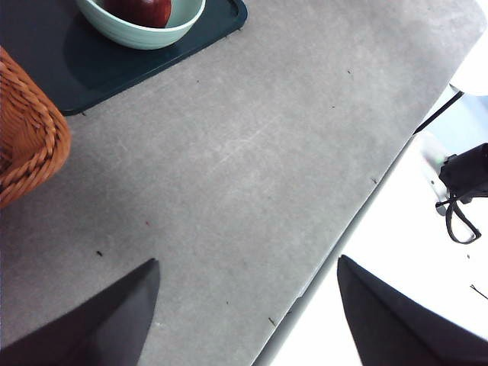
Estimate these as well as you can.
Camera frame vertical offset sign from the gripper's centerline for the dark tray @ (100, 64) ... up
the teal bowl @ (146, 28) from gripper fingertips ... 0.250 m
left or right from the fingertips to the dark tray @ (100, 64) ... left
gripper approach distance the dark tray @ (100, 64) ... 0.234 m
